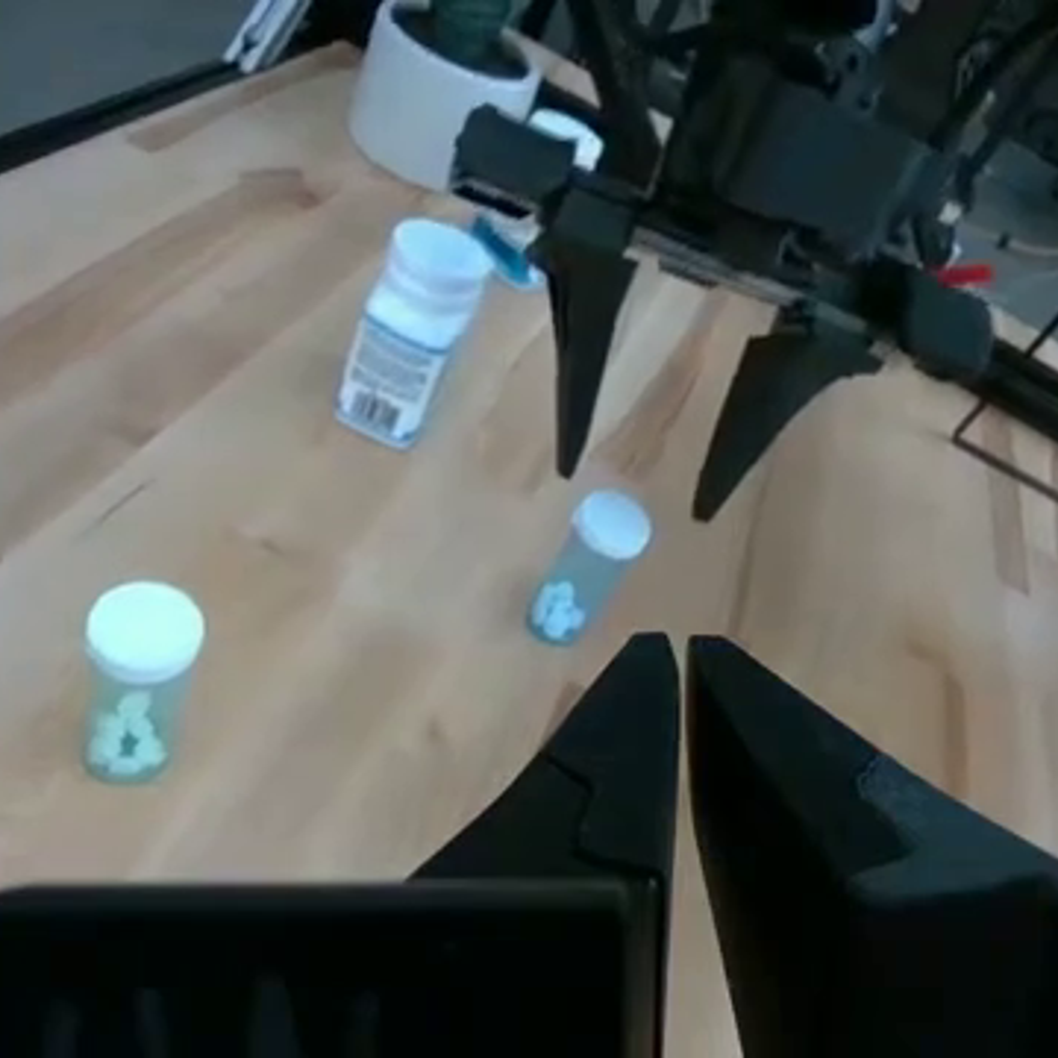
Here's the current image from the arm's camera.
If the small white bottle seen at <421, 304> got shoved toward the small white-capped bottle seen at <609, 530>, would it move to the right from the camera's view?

yes

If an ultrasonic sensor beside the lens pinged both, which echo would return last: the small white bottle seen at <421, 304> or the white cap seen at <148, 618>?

the small white bottle

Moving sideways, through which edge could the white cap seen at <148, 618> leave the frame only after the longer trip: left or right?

right

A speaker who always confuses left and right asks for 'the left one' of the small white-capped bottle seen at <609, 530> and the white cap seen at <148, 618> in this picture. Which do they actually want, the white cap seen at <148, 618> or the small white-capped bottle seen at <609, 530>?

the small white-capped bottle

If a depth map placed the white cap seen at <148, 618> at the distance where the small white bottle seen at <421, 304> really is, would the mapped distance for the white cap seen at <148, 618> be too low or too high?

too high

